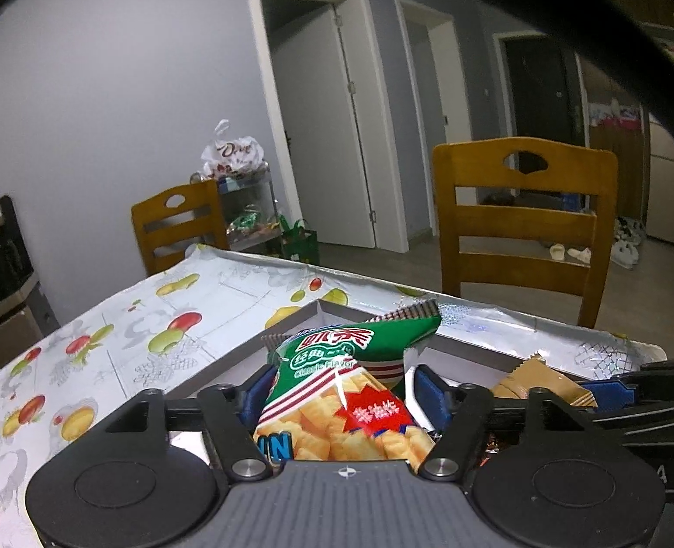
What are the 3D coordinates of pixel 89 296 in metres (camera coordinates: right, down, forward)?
(-1.076, 0.081, 1.116)

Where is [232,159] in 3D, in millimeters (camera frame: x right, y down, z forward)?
(-430, -472, 1234)

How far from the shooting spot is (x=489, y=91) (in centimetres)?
297.3

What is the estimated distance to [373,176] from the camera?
238.1cm

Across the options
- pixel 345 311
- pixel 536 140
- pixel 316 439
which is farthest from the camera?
pixel 536 140

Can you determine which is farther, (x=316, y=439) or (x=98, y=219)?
(x=98, y=219)

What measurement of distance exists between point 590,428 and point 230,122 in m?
1.668

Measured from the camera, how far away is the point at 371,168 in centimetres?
236.6

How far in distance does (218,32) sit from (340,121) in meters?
1.268

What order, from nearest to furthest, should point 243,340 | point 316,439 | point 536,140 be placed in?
point 316,439
point 243,340
point 536,140

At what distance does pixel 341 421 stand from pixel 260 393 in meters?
0.033

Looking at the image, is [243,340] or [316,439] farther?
[243,340]

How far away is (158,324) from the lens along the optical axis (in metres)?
0.420

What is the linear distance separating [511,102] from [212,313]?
13.068 ft

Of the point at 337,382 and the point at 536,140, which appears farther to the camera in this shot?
the point at 536,140

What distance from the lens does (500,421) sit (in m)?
0.083

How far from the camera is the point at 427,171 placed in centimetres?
251.4

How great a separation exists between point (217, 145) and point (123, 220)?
0.515 m

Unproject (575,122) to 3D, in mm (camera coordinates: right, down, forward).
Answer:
(2592, -1730, 2586)

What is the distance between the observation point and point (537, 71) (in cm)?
262.5

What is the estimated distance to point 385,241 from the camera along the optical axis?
8.490 feet

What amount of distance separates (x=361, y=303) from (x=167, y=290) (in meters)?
0.383

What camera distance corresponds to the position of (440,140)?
293.4 cm
